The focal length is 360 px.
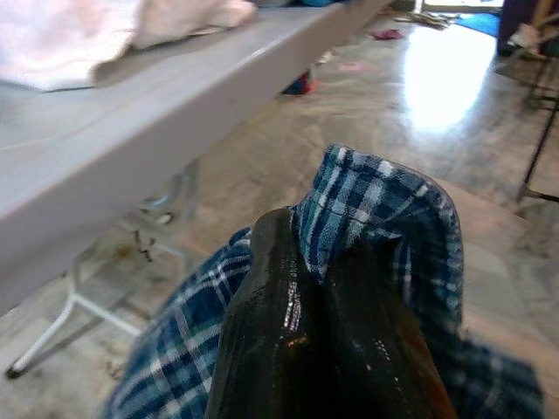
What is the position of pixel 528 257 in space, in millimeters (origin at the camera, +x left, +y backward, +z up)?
(-705, -1011, -135)

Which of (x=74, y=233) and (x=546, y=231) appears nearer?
(x=74, y=233)

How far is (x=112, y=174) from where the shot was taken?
8.08 inches

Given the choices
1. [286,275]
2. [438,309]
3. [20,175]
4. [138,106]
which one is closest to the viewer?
[286,275]

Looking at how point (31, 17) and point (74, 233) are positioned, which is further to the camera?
point (31, 17)

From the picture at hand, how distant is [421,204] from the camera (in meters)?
0.074

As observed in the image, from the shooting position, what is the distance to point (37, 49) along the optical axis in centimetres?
24.6

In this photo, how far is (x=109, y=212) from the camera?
211 millimetres

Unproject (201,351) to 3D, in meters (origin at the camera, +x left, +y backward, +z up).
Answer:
(0.023, -0.100, -0.040)

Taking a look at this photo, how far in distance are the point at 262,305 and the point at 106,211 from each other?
17.9 centimetres

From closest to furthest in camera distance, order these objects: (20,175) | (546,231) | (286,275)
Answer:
(286,275), (20,175), (546,231)

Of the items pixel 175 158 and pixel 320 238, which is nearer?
pixel 320 238

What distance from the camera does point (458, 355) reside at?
0.085 meters

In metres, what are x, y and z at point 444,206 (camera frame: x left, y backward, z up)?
(-0.034, -0.075, 0.001)

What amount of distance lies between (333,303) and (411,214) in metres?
0.027

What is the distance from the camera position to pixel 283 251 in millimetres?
72

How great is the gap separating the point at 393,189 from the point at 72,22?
0.282m

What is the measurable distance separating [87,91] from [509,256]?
112.5cm

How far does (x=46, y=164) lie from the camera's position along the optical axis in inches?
7.12

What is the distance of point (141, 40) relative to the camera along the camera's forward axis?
0.286 m

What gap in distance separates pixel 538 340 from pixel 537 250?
0.978 feet

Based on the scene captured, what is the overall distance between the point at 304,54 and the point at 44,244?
0.289m

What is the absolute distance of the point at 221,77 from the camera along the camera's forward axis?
0.265 metres
